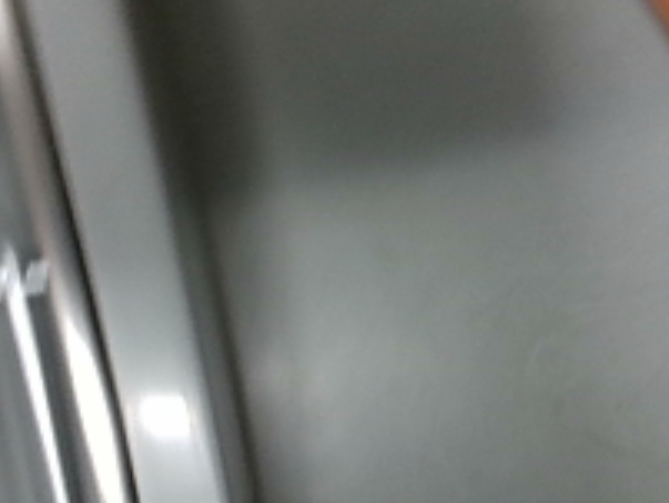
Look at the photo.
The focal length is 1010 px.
1. Could you estimate how far the spot at pixel (584, 291) is from the camera?
12.2 in
2. Please tell me whether the spot at pixel (131, 388) or the spot at pixel (520, 271) is farther from the camera.
the spot at pixel (520, 271)
3. How far back from the lens is the spot at pixel (387, 101)?
11.7 in
4. Could you check if the spot at pixel (377, 78) is closer to the camera than 27 in?
yes
5. How far away does the spot at pixel (61, 278) sit from the point where this was shot?
7.0 in
6. The spot at pixel (584, 291) is how far from the spot at pixel (387, 101)?
3.3 in
